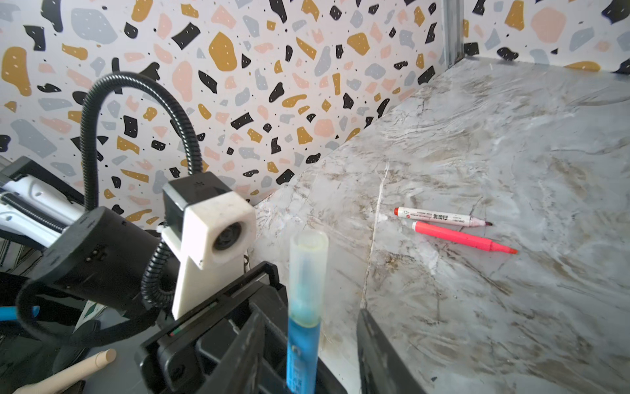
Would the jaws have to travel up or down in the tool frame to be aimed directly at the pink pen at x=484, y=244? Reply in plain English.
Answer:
To aim directly at the pink pen at x=484, y=244, the end effector must shift, in its own frame, down.
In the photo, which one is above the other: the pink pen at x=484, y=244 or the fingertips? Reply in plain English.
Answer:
In the photo, the pink pen at x=484, y=244 is above the fingertips.
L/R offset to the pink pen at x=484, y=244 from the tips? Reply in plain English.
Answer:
It comes to 23.1 centimetres to the right.
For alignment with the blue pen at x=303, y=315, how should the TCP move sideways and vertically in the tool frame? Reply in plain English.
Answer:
The move is 0.2 centimetres to the left and 0.7 centimetres up.
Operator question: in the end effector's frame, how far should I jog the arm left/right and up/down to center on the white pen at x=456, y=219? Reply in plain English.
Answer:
To center the white pen at x=456, y=219 on the tool axis, the gripper moves 21.7 centimetres to the right and 8.8 centimetres down.
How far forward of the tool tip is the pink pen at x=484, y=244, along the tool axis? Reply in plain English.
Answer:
16.7 centimetres in the pointing direction.
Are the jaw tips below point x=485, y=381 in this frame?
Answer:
No.
